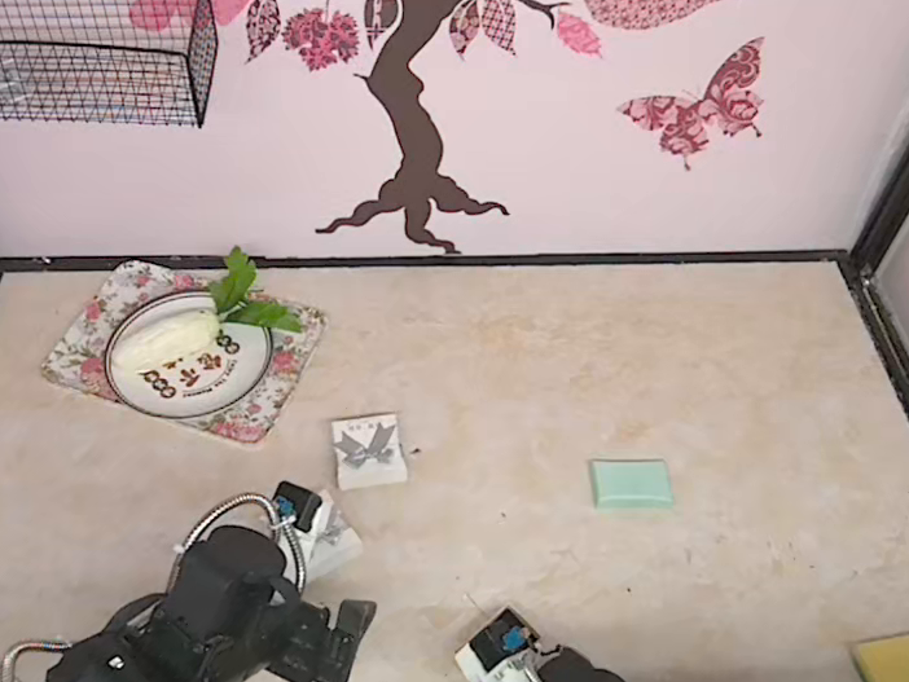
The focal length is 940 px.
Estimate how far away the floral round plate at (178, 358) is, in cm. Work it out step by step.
Real span ≈ 14.7 cm
Edge pixels: (133, 403), (222, 313)
Apparent span = sqrt((222 - 133)^2 + (403 - 313)^2) = 127 px
Depth = focal length * real span / apparent span = 940 * 14.7 / 127 = 108.8 cm
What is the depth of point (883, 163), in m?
1.18
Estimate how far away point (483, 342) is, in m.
1.15
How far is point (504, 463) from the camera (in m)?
1.04
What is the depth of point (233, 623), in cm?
62.1
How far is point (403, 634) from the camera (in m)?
0.91
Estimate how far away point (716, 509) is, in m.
1.00
